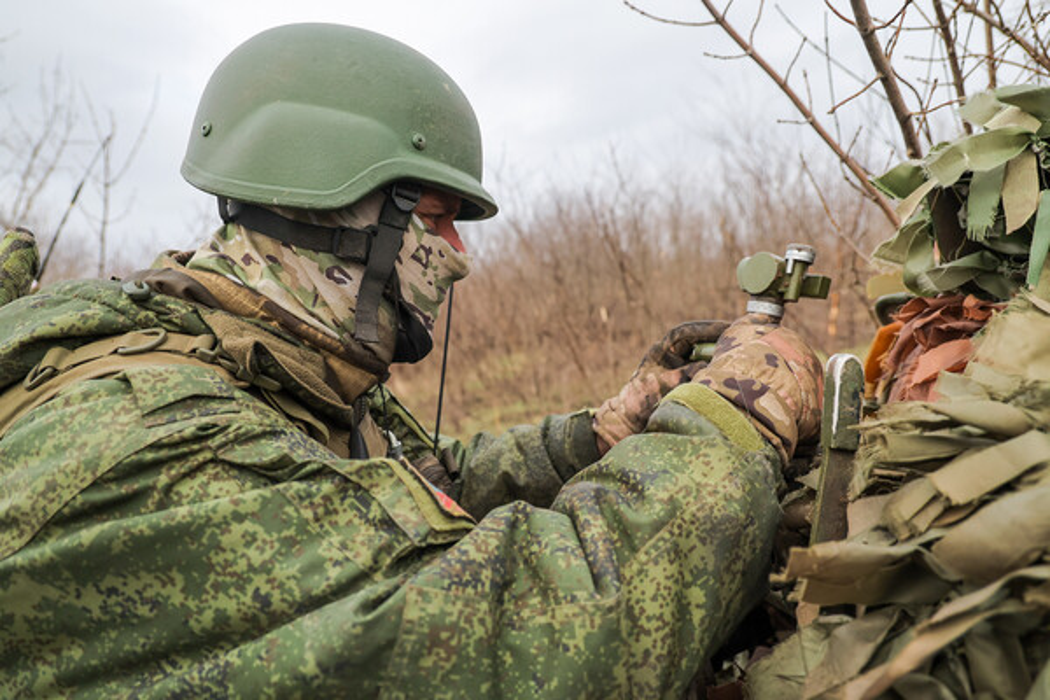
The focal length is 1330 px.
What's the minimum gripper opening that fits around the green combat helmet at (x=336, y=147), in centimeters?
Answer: Approximately 21.8 cm.
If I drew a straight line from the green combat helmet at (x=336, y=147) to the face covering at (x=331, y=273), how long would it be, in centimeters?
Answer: Approximately 11.8 cm.
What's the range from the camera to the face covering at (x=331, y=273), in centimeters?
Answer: Approximately 120.2 cm.
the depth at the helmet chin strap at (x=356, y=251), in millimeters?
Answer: Approximately 1206 mm.
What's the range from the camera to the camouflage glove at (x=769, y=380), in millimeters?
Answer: Approximately 1082 mm.
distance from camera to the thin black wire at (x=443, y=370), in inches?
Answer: Approximately 55.3 in.
